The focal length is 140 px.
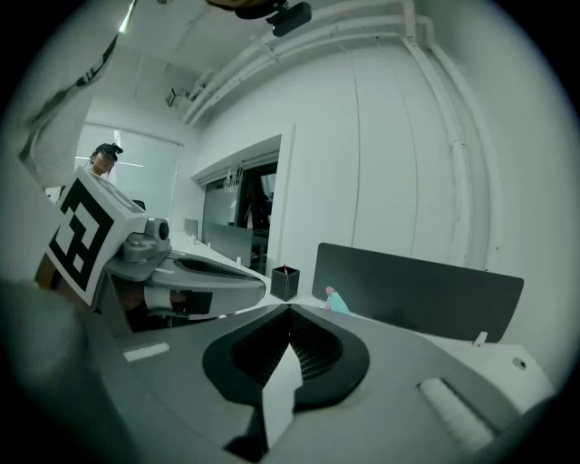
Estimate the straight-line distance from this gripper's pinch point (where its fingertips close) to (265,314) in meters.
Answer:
0.03

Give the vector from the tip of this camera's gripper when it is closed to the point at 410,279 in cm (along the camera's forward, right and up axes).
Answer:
(22.6, 37.6, -9.1)

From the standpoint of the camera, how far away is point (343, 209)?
70.9 cm

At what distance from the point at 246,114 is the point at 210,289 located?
71.66 inches

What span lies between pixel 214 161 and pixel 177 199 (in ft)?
3.52

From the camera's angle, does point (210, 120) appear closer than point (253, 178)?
No

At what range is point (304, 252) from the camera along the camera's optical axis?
845mm

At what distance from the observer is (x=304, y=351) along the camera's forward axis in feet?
0.26

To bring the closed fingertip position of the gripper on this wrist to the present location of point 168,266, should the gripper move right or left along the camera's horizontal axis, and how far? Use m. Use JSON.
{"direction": "left", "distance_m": 0.094}

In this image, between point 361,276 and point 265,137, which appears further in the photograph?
point 265,137

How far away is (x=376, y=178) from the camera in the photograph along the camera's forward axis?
61.0 cm

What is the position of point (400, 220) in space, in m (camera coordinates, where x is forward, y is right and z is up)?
(0.555, 0.525, 0.061)

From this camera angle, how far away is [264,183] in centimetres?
156.9

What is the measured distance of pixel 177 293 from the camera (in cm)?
6.8

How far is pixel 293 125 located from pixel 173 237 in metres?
1.77

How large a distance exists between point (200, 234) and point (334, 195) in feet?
8.13

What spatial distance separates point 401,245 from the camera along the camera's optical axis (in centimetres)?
55.4

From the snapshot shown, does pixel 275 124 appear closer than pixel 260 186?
Yes

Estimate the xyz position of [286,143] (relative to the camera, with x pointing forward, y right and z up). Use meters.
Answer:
(0.886, -0.031, 0.650)

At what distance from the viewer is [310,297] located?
1.851ft

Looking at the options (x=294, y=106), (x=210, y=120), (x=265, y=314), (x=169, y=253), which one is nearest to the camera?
(x=265, y=314)

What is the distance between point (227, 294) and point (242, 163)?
163.2 cm

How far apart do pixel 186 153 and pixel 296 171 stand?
2.30 m

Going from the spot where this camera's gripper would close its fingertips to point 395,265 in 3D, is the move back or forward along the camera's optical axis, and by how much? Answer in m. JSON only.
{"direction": "forward", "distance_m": 0.257}

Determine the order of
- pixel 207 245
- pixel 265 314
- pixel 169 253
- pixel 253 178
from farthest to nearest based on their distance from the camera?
pixel 253 178 > pixel 207 245 > pixel 169 253 > pixel 265 314

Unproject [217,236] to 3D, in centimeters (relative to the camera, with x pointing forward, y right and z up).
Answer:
(110.7, -64.6, -2.4)

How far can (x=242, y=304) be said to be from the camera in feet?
0.29
